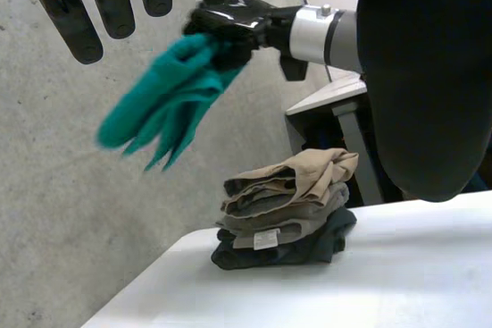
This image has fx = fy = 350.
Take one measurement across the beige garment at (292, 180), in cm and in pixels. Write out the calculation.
Physical size: about 25.2 cm
Edge pixels: (226, 191), (354, 170)
Size in pixels = sqrt((354 - 226)^2 + (191 - 170)^2) = 130 px
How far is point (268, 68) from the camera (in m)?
1.748
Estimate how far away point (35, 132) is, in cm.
68.9
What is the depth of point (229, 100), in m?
1.356
